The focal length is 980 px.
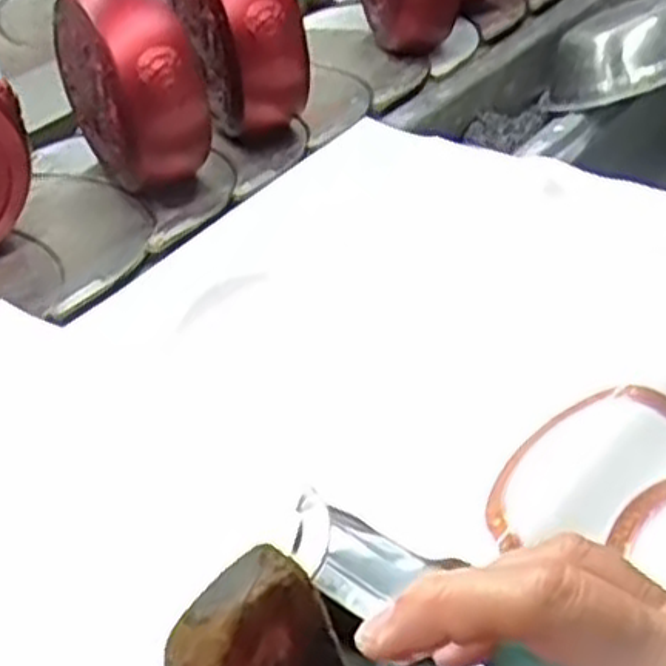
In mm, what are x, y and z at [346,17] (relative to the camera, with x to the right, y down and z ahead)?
(13, -306, 947)

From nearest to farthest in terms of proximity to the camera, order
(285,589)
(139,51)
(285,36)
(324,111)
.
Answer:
(285,589), (139,51), (285,36), (324,111)

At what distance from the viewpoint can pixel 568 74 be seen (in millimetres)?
817

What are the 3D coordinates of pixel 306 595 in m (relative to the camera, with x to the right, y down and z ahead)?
(-0.008, 0.075, 0.281)

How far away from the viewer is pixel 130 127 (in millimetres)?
615

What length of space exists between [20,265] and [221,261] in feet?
0.429

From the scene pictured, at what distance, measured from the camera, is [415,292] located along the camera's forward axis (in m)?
0.662

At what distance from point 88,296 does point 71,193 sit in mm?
125

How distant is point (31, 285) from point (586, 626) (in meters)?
0.475

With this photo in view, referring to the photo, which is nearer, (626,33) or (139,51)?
(139,51)

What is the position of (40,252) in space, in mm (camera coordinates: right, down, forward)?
(-190, -53, 643)

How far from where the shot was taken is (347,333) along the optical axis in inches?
25.41

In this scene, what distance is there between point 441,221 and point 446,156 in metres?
0.064

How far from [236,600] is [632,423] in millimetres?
273

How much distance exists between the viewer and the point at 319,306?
638mm

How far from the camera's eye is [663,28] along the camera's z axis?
766 mm

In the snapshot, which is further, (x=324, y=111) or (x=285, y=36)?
(x=324, y=111)

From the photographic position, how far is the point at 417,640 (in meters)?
0.241

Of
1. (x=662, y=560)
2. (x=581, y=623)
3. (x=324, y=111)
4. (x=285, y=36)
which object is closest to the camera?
(x=581, y=623)

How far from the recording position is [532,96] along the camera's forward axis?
83.3 cm

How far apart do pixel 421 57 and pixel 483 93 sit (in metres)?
0.068

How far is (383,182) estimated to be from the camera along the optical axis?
697mm
